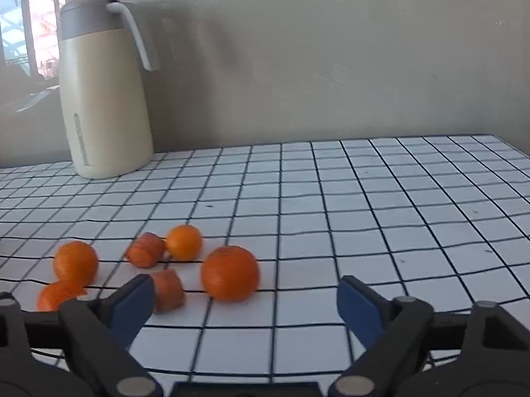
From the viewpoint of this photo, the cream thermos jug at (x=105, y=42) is 0.472 m away.
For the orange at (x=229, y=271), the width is 0.041 m.
